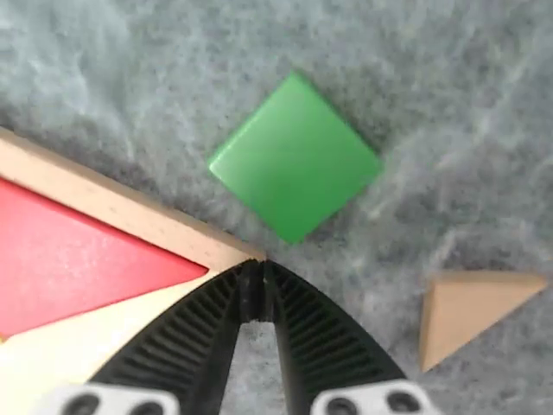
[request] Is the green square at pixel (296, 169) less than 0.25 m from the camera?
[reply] yes
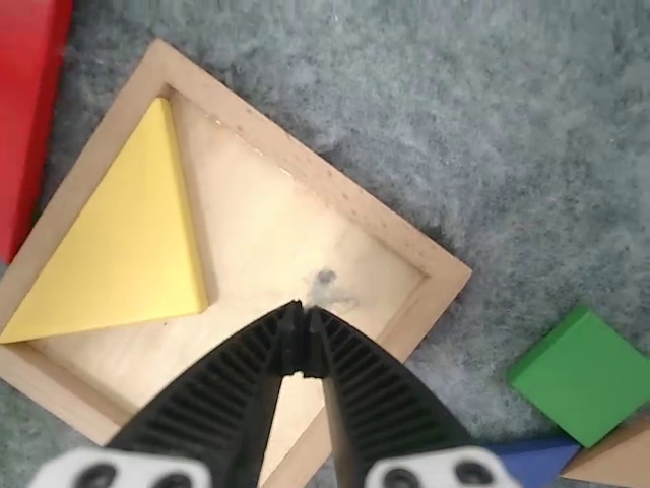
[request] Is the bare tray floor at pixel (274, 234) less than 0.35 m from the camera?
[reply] yes
